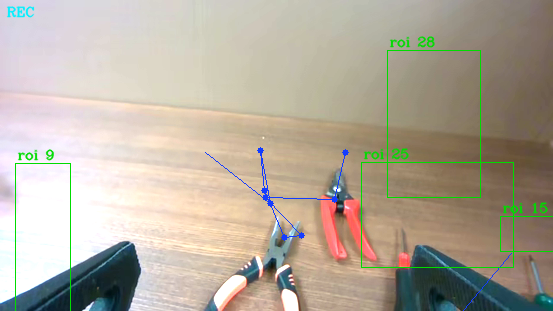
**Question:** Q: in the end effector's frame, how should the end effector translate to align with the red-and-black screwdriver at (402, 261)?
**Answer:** 13.6 cm right; 15.5 cm down

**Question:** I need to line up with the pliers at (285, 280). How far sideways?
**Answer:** 1.0 cm right

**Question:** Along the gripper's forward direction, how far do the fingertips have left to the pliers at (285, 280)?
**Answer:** Around 11.9 cm

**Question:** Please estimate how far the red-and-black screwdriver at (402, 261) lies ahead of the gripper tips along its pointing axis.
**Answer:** Around 15.2 cm

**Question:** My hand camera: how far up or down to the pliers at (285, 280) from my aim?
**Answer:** 14.8 cm down

